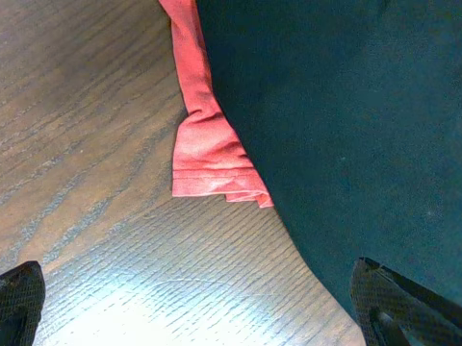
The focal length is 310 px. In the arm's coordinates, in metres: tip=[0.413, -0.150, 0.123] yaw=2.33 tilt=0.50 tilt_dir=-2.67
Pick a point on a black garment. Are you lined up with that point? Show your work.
Black garment: at (358, 82)
Going straight down, the gripper lands at: (167, 228)
Offset right in the picture ≈ 0.145 m
Offset up in the picture ≈ 0.112 m
Picture right, in the arm's axes = (cos(yaw), sin(yaw)) = (cos(2.33), sin(2.33)) = (-0.688, 0.725)
Picture up, in the arm's axes = (-sin(yaw), cos(yaw)) = (-0.725, -0.688)
Move = offset right * picture right + offset up * picture up = 0.145 * (-0.688, 0.725) + 0.112 * (-0.725, -0.688) = (-0.181, 0.028) m
Goal = tip + move = (0.413, -0.150) + (-0.181, 0.028) = (0.232, -0.122) m
Distance to move = sqrt((-0.181)^2 + 0.028^2) = 0.183 m
Lined up (within 0.02 m)? 0.183 >= 0.02, so no
